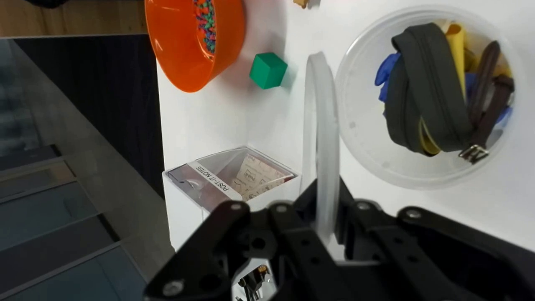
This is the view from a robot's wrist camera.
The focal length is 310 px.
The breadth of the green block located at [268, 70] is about 3.9 cm.
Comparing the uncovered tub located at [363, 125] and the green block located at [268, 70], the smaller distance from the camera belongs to the uncovered tub.
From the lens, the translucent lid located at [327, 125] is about 13.2 cm away.
